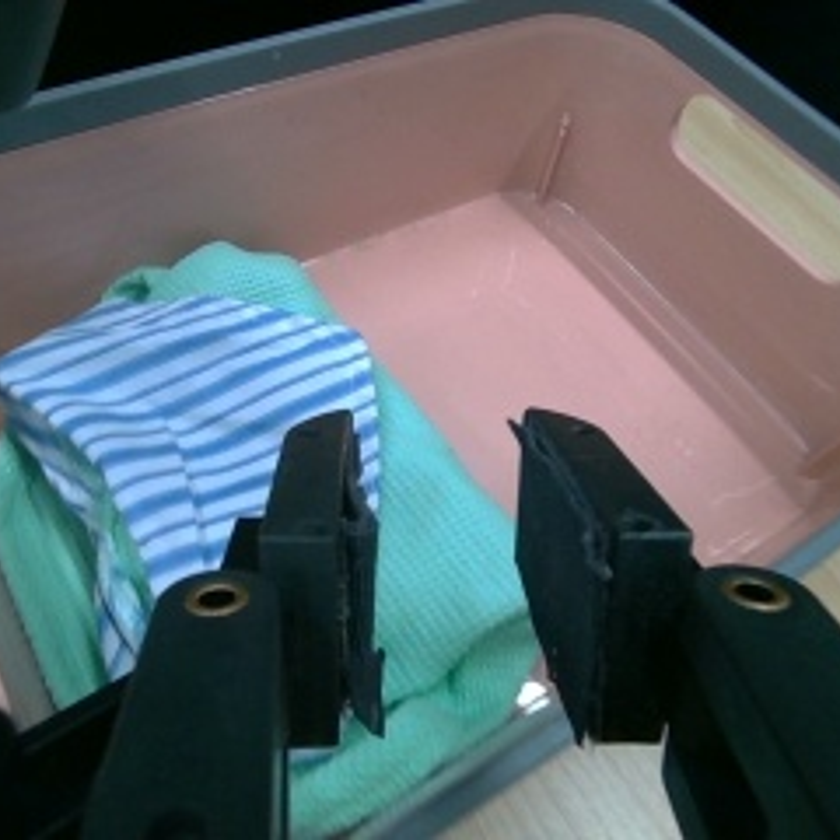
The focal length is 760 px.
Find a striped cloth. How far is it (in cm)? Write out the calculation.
Position in the image: (155, 393)
Edge pixels: (67, 506), (371, 381)
Size in pixels = √((371 − 67)² + (506 − 381)²) = 329 px
Actual size ≈ 9.1 cm
Depth = focal length × actual size / size in pixels = 760 × 9.1 / 329 = 21.0 cm
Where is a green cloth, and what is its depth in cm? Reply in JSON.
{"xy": [453, 635], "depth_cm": 19.1}
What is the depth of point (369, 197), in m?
0.285
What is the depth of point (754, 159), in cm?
25.8
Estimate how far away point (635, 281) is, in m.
0.300
